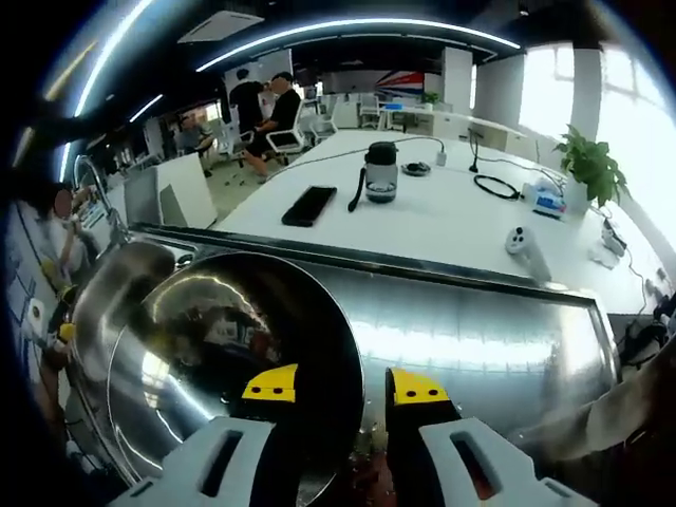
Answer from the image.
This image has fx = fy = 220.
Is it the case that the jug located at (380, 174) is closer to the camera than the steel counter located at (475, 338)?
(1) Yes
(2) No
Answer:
(2)
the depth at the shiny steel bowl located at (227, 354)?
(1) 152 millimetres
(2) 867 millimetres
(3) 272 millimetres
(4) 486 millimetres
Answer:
(1)
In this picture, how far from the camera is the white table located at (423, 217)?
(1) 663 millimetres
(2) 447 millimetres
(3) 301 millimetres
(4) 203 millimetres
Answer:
(2)
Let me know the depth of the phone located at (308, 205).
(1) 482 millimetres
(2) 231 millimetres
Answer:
(1)
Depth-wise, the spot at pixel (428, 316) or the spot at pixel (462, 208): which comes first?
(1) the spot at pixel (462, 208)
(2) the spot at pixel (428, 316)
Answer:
(2)
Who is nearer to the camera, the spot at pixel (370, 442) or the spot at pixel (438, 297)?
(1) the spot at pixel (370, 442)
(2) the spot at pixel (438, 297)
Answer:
(1)
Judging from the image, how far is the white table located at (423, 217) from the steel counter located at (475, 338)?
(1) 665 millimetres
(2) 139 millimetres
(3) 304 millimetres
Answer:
(3)
